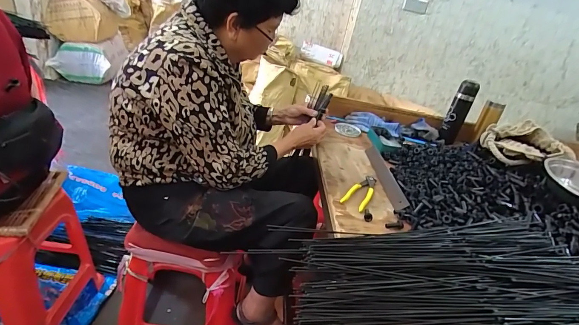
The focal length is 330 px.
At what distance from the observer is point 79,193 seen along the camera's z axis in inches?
63.33

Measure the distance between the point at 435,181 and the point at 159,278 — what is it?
3.784 ft

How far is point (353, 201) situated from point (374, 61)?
204.7 centimetres

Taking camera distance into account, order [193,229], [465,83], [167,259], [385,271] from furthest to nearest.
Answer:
[465,83] → [167,259] → [193,229] → [385,271]

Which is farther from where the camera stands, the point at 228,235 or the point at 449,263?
the point at 228,235

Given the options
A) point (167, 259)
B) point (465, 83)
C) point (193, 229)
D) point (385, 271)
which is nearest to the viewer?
point (385, 271)

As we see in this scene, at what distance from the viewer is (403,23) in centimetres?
249.2

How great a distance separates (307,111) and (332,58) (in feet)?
5.538

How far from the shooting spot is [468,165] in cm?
95.5

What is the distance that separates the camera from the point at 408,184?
0.858 meters

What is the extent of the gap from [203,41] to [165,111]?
17.8cm

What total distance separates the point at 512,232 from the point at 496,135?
47.8cm

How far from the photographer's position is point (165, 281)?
4.562 ft

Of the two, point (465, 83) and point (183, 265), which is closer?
point (183, 265)

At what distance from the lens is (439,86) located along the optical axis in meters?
2.643

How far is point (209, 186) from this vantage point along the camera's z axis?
0.850m

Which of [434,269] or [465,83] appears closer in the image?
[434,269]

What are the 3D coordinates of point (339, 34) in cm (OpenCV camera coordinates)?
(39.5, -102.3, 266.9)

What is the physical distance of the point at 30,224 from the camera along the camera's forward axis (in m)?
0.873

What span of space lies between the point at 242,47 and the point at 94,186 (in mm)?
1263

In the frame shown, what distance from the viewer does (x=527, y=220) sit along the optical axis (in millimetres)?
767

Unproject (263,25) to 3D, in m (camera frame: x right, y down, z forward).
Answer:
(-0.063, -0.329, 0.806)

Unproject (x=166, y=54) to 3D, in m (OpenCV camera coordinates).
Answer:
(-0.265, -0.233, 0.723)
